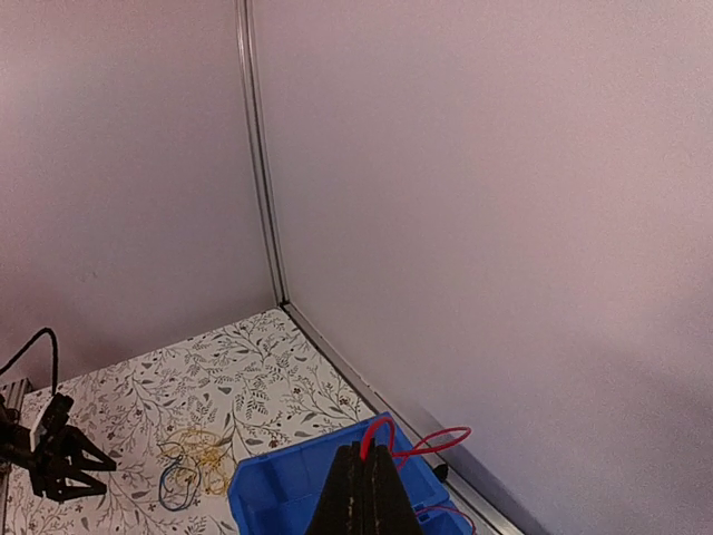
est. distance the surface at 66,456 to the surface at 436,276: 54.6 cm.
range to the surface at 550,297: 29.4 cm.
the surface at 436,276 distance from viewpoint: 42.6 cm.
proximity winner the surface at 631,259 vs the surface at 66,456: The surface at 631,259.
depth reading for the surface at 579,236: 25.5 cm.
